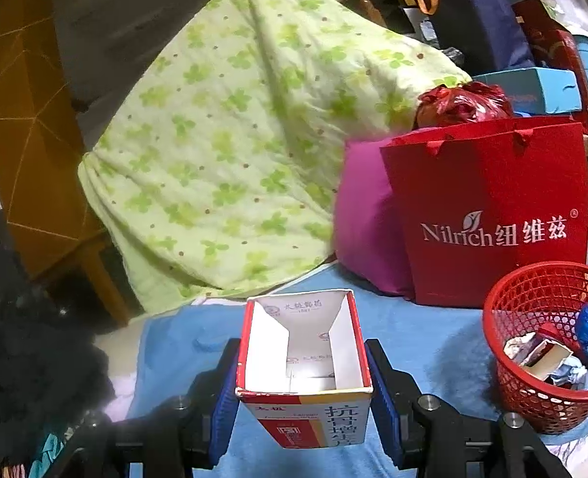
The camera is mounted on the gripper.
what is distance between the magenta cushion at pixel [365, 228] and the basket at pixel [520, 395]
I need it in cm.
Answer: ~48.2 cm
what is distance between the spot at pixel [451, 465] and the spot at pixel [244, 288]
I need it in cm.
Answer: ~99.1 cm
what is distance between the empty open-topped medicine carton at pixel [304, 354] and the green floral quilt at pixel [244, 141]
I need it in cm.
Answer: ~110.8 cm
